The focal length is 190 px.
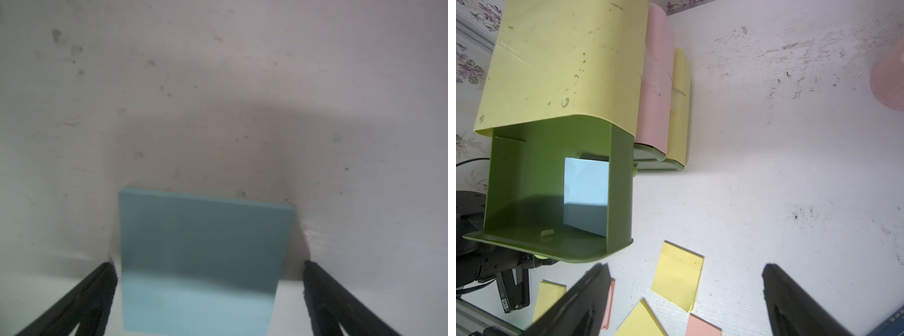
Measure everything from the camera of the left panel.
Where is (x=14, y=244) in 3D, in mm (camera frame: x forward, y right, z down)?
(85, -102, 35)

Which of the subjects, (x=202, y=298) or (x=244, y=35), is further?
(x=202, y=298)

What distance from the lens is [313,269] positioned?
0.303 ft

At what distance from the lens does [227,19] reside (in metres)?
0.063

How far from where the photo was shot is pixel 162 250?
8.5 cm

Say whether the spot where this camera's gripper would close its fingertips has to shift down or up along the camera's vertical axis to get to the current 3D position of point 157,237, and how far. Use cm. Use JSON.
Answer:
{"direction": "up", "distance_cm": 2.0}

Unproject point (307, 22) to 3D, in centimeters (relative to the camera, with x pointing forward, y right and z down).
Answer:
(6.4, 2.8, -4.6)

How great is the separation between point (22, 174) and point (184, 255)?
77mm

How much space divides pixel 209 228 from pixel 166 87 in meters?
0.057

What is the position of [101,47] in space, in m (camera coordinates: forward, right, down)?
(0.064, -0.044, -0.040)

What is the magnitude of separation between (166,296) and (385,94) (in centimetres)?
12.4

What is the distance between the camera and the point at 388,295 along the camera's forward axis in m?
0.101

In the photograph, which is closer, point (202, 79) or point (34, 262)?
point (202, 79)

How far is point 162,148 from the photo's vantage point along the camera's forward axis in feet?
0.246

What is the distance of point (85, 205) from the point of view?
8.1 centimetres

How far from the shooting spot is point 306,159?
79mm

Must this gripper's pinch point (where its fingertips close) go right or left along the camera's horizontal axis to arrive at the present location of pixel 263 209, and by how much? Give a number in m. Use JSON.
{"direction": "right", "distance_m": 0.022}

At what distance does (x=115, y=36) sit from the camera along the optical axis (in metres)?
0.063

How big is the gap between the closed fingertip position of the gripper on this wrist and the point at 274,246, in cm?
3.4

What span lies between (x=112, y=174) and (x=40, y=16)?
5.6cm

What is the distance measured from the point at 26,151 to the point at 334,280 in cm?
14.0

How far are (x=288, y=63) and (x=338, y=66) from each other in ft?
0.057

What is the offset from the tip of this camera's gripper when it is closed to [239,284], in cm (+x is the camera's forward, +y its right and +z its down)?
(-0.4, 1.3, 0.3)

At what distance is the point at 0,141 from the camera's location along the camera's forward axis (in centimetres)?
7.1
